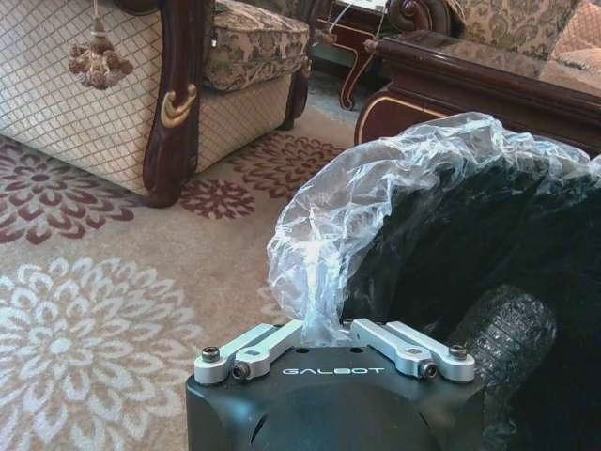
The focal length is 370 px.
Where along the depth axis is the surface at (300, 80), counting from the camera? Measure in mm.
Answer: 1517 millimetres
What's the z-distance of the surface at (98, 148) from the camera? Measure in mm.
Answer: 877 millimetres
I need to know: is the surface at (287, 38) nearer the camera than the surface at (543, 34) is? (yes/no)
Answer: yes
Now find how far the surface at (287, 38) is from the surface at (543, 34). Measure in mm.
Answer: 1732 millimetres
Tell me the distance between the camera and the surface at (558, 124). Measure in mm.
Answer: 666 millimetres
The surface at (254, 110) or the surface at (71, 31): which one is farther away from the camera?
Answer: the surface at (254, 110)
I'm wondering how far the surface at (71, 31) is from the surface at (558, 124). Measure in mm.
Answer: 1001 millimetres
